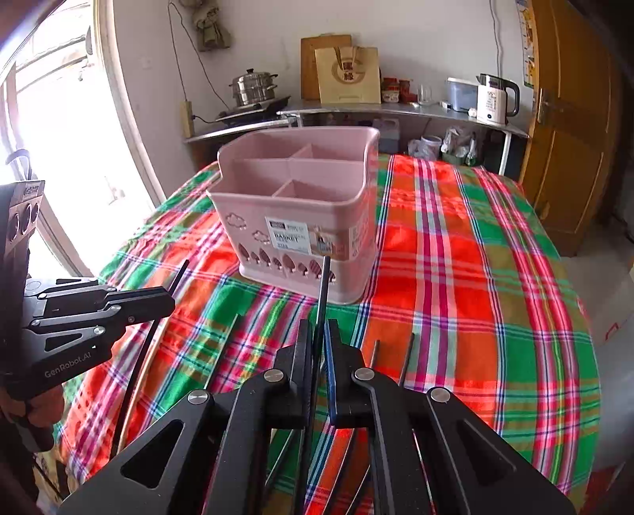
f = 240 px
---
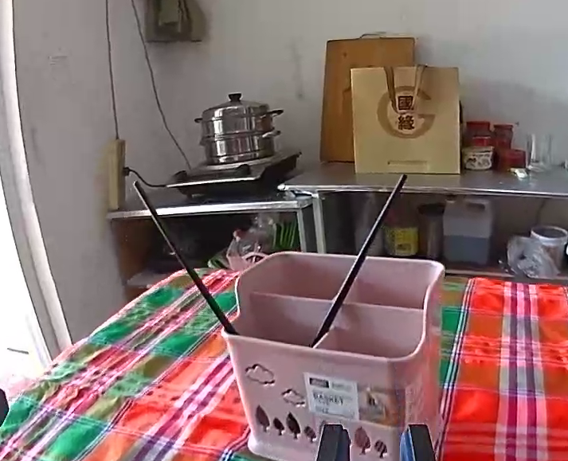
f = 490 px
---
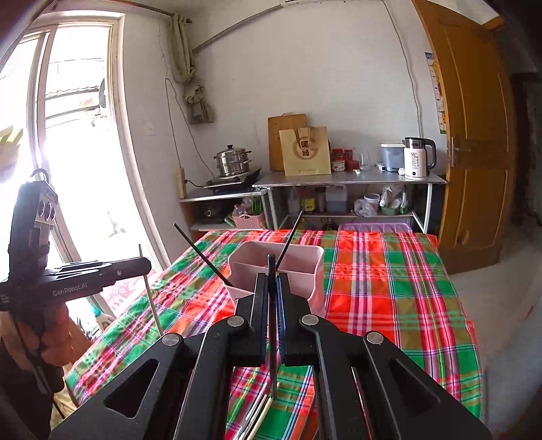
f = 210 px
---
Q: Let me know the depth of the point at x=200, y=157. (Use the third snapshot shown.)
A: Roughly 167.7 cm.
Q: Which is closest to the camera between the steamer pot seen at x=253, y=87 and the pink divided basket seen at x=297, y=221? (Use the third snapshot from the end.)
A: The pink divided basket.
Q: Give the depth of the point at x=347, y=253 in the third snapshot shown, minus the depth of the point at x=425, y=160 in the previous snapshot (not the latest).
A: -85.7 cm.
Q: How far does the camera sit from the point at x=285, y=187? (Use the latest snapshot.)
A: Roughly 153.1 cm.
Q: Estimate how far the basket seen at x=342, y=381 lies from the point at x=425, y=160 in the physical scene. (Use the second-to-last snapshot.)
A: Roughly 117.2 cm.
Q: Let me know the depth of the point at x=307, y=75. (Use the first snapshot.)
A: Roughly 112.7 cm.
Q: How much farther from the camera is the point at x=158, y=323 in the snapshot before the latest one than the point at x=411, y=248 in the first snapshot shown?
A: 36.6 cm.
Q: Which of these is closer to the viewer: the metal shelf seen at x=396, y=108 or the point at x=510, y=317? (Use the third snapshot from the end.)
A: The point at x=510, y=317.
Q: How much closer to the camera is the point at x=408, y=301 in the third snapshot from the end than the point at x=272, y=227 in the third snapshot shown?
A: 117.5 cm.
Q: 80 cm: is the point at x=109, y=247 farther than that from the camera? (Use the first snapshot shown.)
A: Yes.
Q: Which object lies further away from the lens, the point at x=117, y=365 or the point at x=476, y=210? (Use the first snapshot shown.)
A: The point at x=476, y=210.
